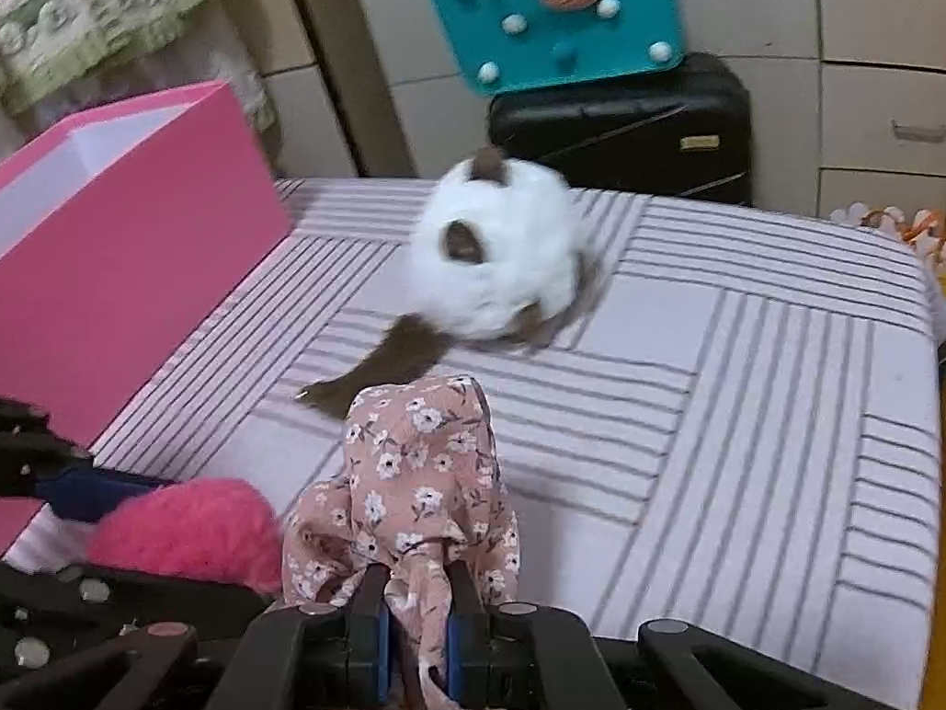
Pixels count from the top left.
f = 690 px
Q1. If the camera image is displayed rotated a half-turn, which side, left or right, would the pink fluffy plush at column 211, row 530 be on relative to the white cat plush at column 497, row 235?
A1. right

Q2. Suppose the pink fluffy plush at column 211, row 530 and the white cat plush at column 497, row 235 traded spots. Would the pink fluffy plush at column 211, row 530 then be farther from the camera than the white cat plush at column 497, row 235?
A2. yes

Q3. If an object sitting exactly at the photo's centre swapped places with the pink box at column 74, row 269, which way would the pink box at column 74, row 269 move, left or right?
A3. right

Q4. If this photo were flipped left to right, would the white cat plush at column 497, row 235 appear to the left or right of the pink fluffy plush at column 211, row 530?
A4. left

